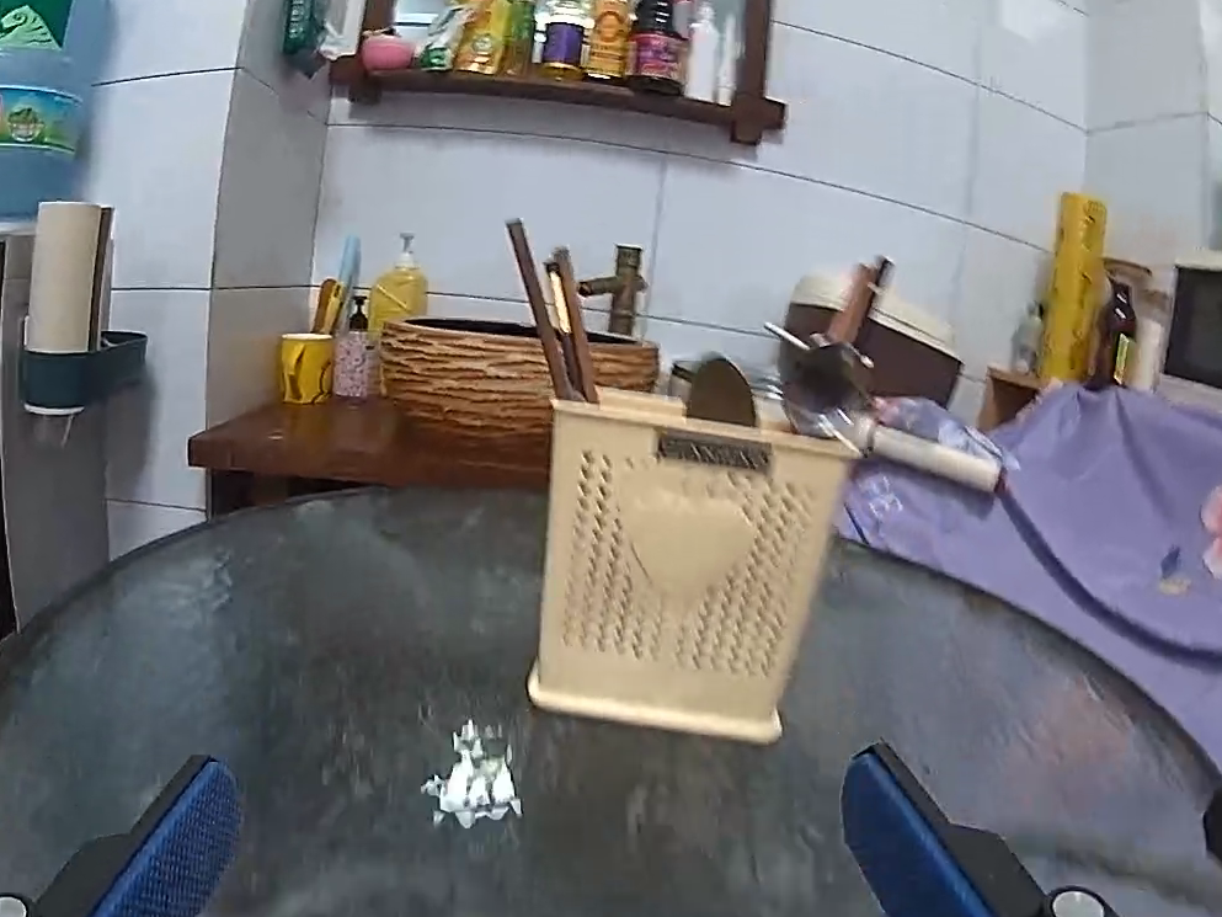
Question: Find the true width of the cream perforated plastic utensil holder located at (683, 558). (in m) Number only.
Answer: 0.131

Question: Estimate the camera's range to the cream perforated plastic utensil holder located at (683, 558). (in m) Number only.
Answer: 0.349

Question: What's the spatial distance between the cream perforated plastic utensil holder located at (683, 558) and the purple floral cloth located at (1190, 524)? (in m) Number only.
Answer: 0.832

